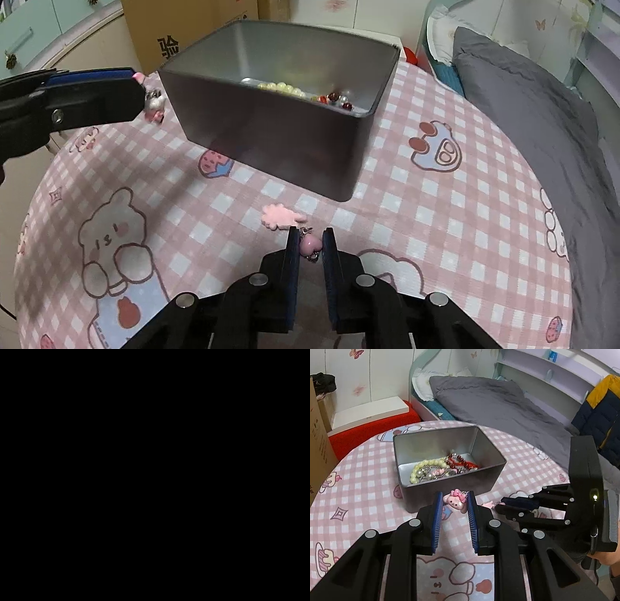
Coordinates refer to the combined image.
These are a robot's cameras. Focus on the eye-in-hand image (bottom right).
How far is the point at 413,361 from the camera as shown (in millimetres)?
945

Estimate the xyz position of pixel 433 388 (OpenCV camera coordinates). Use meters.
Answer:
(-0.253, -0.692, 1.014)

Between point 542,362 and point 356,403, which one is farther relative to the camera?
point 542,362

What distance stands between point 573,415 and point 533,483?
1404 millimetres

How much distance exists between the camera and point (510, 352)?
4.181 feet

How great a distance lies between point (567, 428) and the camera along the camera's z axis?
3.790ft

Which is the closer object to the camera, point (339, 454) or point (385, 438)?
point (385, 438)

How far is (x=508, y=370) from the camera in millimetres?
1480

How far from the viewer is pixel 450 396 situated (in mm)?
943

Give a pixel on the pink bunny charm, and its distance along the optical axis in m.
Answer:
(455, 500), 0.125 m

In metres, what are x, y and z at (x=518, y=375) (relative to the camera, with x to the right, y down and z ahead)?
(0.687, -1.187, 1.412)

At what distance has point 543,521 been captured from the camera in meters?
0.14

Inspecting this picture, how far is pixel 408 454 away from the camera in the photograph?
0.23m

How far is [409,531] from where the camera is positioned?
72 mm

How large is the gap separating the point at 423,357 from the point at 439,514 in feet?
4.59

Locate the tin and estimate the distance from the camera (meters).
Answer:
(487, 452), 0.235 meters

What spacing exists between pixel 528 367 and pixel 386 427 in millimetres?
1599

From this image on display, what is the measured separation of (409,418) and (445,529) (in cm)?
104.8

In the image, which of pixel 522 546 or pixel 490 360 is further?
pixel 490 360
